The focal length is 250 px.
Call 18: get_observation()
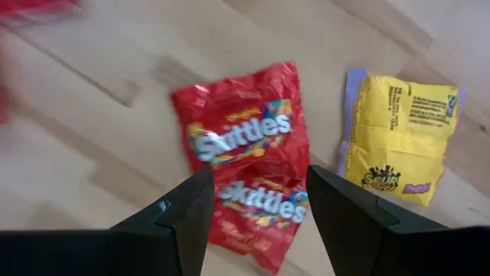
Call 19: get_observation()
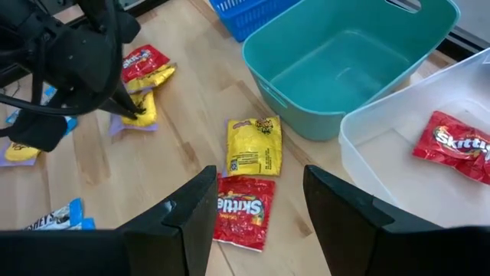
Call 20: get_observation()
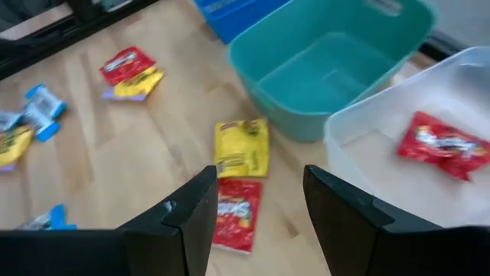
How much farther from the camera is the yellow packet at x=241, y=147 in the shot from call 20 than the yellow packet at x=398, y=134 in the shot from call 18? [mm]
138 mm
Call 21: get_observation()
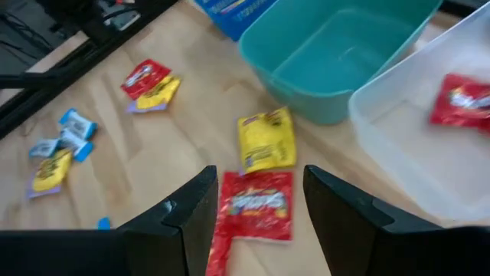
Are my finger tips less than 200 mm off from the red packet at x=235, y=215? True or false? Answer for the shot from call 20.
True
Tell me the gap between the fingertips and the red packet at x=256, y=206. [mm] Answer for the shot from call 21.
164 mm
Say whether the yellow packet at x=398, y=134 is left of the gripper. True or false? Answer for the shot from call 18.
False
